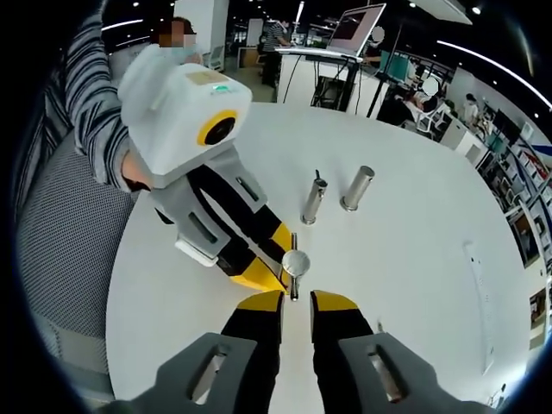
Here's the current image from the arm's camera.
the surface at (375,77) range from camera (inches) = 59.7
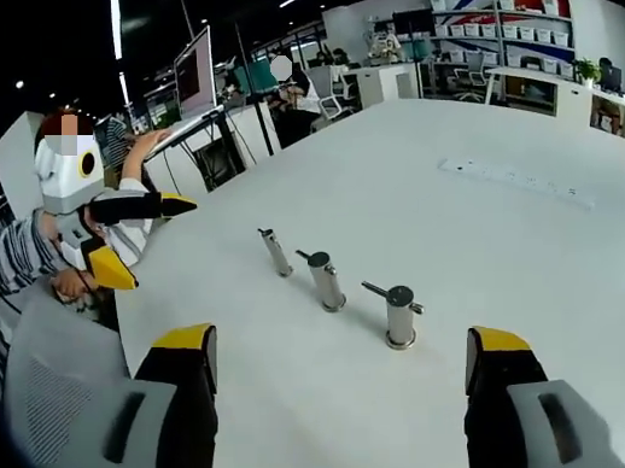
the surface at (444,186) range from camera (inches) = 14.5
